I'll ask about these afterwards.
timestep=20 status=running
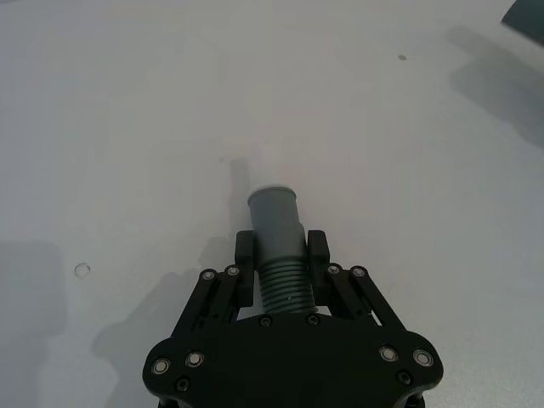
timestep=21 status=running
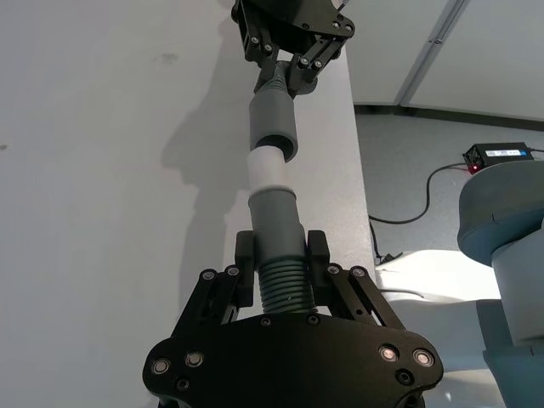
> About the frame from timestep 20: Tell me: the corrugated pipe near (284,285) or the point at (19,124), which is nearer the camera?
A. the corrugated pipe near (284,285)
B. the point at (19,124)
A
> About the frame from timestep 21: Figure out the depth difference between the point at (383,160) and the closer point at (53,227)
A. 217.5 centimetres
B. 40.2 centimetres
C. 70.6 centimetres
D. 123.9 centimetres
D
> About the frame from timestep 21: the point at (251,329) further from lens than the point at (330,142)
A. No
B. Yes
A
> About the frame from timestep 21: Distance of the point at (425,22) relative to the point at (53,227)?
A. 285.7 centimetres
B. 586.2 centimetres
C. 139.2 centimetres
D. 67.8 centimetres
C
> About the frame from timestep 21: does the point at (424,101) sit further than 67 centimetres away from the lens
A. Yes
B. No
A
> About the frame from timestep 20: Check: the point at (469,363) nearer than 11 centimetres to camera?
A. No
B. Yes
A
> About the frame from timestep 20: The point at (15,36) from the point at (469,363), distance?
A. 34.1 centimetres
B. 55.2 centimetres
A
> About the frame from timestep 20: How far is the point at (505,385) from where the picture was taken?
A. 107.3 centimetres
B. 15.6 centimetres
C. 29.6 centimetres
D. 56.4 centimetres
B
